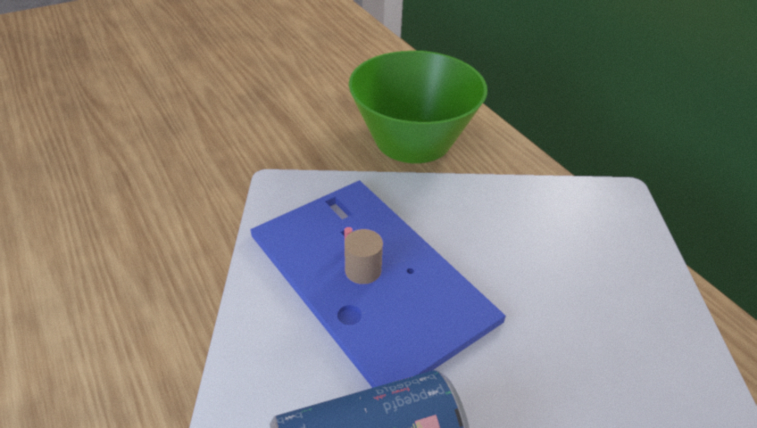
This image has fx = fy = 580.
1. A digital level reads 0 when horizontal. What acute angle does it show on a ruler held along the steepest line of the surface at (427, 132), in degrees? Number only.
68
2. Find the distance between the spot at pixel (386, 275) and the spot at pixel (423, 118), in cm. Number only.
26.3
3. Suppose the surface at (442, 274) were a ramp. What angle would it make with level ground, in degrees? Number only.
0
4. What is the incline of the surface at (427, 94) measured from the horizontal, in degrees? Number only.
67
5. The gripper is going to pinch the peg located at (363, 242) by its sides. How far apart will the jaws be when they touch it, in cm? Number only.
3.3
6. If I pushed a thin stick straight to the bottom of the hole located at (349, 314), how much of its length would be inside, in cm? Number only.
0.6
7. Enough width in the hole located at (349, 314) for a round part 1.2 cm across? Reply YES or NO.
YES.
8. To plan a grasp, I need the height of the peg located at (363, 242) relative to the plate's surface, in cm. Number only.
3.6
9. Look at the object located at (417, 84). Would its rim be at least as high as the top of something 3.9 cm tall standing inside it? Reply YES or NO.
YES.
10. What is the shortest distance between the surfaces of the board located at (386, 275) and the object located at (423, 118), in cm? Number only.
5.3
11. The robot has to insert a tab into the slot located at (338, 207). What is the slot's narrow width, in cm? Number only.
1.3
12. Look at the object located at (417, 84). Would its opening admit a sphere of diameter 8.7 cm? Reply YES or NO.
YES.
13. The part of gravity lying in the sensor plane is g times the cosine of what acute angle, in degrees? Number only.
44
